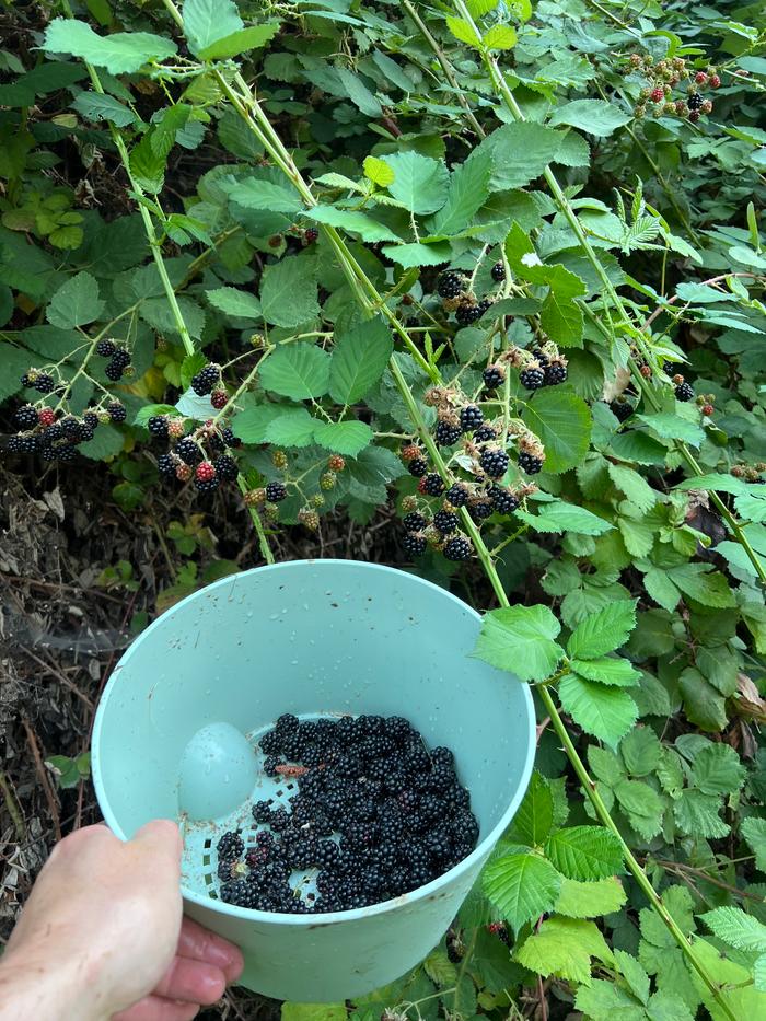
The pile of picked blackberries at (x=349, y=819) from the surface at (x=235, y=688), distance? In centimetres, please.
10.3
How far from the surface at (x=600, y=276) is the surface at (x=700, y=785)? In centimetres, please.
30.2
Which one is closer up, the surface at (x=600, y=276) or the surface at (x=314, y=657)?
surface at (x=600, y=276)
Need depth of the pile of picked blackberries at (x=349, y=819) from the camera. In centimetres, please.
58.9
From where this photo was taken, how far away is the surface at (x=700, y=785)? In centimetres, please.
60.0
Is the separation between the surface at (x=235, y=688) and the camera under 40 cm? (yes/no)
No.
